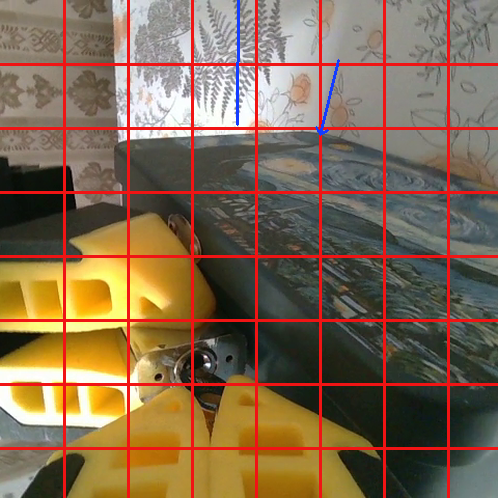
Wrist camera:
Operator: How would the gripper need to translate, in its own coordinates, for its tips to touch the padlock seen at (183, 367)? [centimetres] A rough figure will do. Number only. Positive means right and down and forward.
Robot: -1, +0, +1
